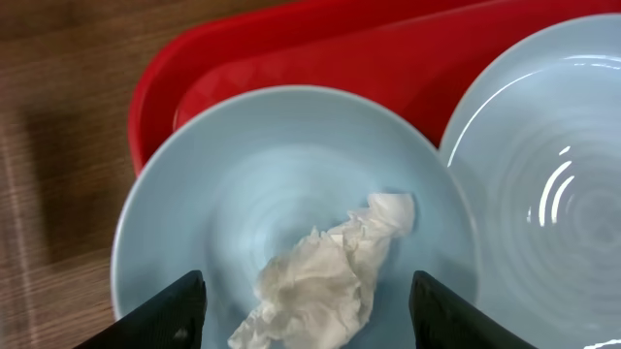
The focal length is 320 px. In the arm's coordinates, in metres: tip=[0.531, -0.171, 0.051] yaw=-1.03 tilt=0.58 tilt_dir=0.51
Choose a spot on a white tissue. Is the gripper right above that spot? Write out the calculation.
White tissue: at (317, 280)
Spot straight below the gripper: (307, 270)
Gap right in the image ≈ 0.004 m
Gap up in the image ≈ -0.003 m
Image right, in the arm's axes = (cos(yaw), sin(yaw)) = (cos(-1.03), sin(-1.03)) = (0.515, -0.857)
Image up, in the arm's axes = (-sin(yaw), cos(yaw)) = (0.857, 0.515)
Move = gap right × image right + gap up × image up = 0.004 × (0.515, -0.857) + (-0.003) × (0.857, 0.515) = (-0.001, -0.005) m
Goal = tip + move = (0.531, -0.171) + (-0.001, -0.005) = (0.530, -0.176) m
Length of the move = √((-0.001)² + (-0.005)²) = 0.005 m
Lined up (within 0.02 m)? 0.005 < 0.02, so yes
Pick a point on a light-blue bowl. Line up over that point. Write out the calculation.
Light-blue bowl: at (277, 161)
Spot straight below the gripper: (307, 270)
Gap right in the image ≈ -0.015 m
Gap up in the image ≈ 0.047 m
Image right, in the arm's axes = (cos(yaw), sin(yaw)) = (cos(-1.03), sin(-1.03)) = (0.515, -0.857)
Image up, in the arm's axes = (-sin(yaw), cos(yaw)) = (0.857, 0.515)
Move = gap right × image right + gap up × image up = -0.015 × (0.515, -0.857) + 0.047 × (0.857, 0.515) = (0.033, 0.037) m
Goal = tip + move = (0.531, -0.171) + (0.033, 0.037) = (0.564, -0.134) m
Length of the move = √(0.033² + 0.037²) = 0.050 m
Lined up already (within 0.02 m)? 0.050 ≥ 0.02, so no
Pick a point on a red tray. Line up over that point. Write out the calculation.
Red tray: at (408, 63)
Spot straight below the gripper: (307, 270)
Gap right in the image ≈ 0.053 m
Gap up in the image ≈ 0.101 m
Image right, in the arm's axes = (cos(yaw), sin(yaw)) = (cos(-1.03), sin(-1.03)) = (0.515, -0.857)
Image up, in the arm's axes = (-sin(yaw), cos(yaw)) = (0.857, 0.515)
Move = gap right × image right + gap up × image up = 0.053 × (0.515, -0.857) + 0.101 × (0.857, 0.515) = (0.114, 0.007) m
Goal = tip + move = (0.531, -0.171) + (0.114, 0.007) = (0.645, -0.164) m
Length of the move = √(0.114² + 0.007²) = 0.114 m
Lined up already (within 0.02 m)? 0.114 ≥ 0.02, so no
